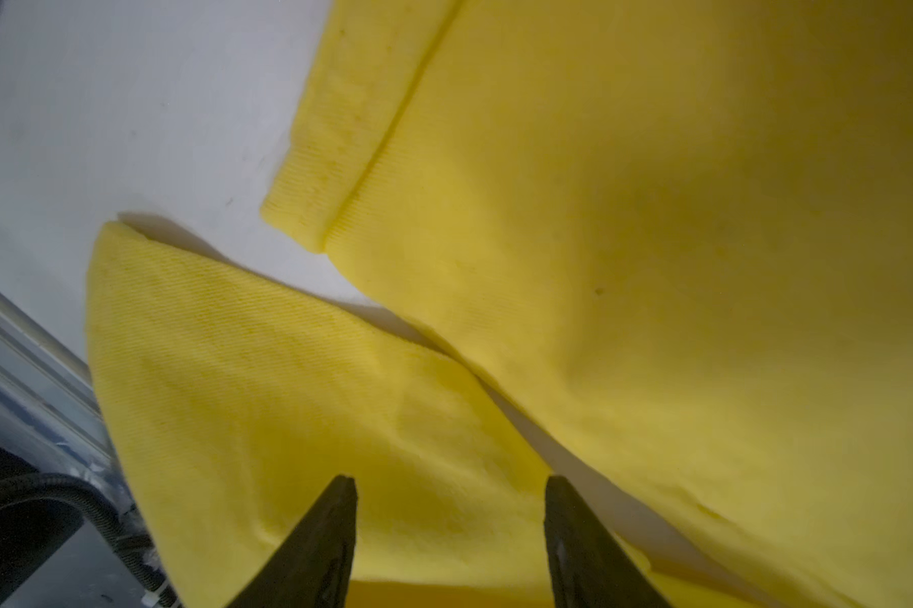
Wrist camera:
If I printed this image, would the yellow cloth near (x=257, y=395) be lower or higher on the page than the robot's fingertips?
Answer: Higher.
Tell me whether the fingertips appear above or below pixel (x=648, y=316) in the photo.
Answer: Below.
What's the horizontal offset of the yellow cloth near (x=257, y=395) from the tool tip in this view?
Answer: Left: 6.9 centimetres.
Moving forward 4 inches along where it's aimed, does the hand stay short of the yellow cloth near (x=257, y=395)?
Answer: No.
